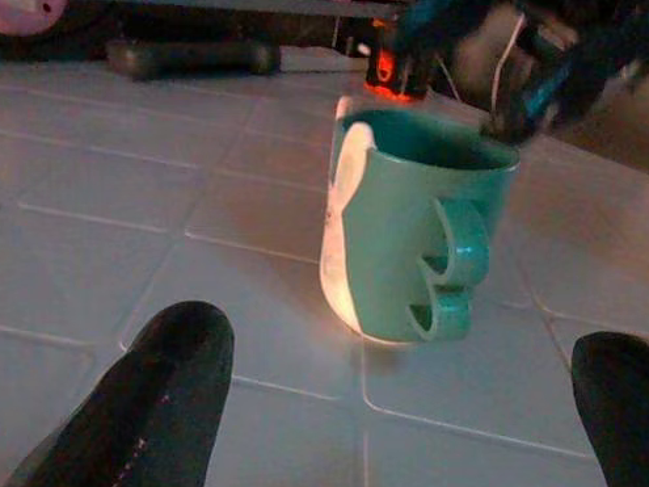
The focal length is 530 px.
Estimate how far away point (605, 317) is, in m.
0.299
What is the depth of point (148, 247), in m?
0.290
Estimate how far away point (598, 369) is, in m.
0.092
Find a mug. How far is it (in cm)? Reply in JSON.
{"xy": [420, 184], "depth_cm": 20.0}
